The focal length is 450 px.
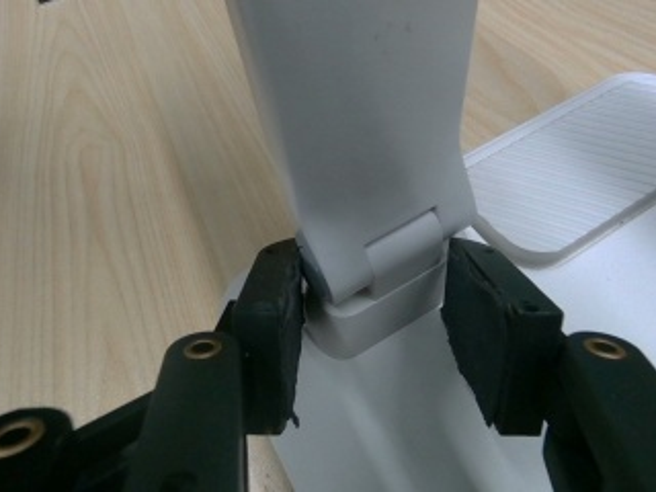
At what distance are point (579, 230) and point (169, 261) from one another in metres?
0.126

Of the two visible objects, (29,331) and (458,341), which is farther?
(29,331)

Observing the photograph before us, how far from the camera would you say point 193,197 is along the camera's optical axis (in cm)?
17.0

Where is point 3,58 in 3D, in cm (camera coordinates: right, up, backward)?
(-18.5, 10.7, -25.5)

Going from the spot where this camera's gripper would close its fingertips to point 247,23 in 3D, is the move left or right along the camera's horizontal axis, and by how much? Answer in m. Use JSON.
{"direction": "left", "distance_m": 0.021}

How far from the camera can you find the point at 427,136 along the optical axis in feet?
0.239

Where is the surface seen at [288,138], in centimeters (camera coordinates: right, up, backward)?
(-0.6, 1.5, -6.4)

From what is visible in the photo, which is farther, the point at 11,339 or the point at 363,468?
the point at 11,339

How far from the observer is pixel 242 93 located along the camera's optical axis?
0.207 m

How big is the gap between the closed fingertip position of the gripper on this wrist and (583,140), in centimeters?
8.1

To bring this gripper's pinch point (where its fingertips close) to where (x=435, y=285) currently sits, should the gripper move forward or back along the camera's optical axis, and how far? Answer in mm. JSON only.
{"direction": "back", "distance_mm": 19}

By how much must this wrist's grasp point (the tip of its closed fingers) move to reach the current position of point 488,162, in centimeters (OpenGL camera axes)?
(3.8, 3.2, -2.2)

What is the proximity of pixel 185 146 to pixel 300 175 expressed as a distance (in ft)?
0.447

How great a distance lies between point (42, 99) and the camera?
22.5 cm

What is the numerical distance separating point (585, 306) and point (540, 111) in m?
0.098

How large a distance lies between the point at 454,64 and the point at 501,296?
0.121 ft

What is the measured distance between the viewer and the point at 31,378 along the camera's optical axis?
0.438 ft

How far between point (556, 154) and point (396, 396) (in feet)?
0.299

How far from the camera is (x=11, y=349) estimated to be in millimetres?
140

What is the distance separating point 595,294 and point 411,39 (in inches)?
3.31

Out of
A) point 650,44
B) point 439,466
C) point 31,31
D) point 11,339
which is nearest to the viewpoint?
point 439,466

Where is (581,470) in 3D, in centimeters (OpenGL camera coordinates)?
(3.4, -3.0, -5.9)

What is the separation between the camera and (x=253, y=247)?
6.01 inches

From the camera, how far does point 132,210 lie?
170 millimetres

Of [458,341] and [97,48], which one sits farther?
[97,48]

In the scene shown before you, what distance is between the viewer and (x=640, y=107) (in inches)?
5.49

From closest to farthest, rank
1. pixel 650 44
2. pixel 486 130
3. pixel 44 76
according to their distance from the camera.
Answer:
pixel 486 130, pixel 650 44, pixel 44 76
